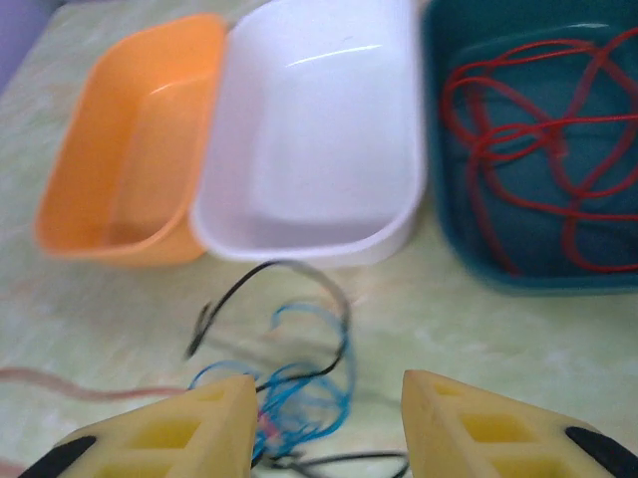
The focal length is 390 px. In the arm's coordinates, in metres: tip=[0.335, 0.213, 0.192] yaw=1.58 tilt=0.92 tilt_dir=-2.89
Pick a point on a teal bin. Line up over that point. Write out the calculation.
Teal bin: at (464, 30)
Going straight down, the gripper lands at: (413, 412)
Error right in the picture ~ 0.078 m
Error up in the picture ~ 0.281 m
Picture right, in the arm's axes = (cos(yaw), sin(yaw)) = (cos(1.58), sin(1.58)) = (-0.009, 1.000)
Picture up, in the arm's axes = (-sin(yaw), cos(yaw)) = (-1.000, -0.009)
Move = error right * picture right + error up * picture up = 0.078 * (-0.009, 1.000) + 0.281 * (-1.000, -0.009) = (-0.282, 0.075) m
Goal = tip + move = (0.335, 0.213) + (-0.282, 0.075) = (0.053, 0.288) m
Distance to move = sqrt((-0.282)**2 + 0.075**2) = 0.292 m
Lined up to begin with (within 0.02 m)? 0.292 >= 0.02, so no
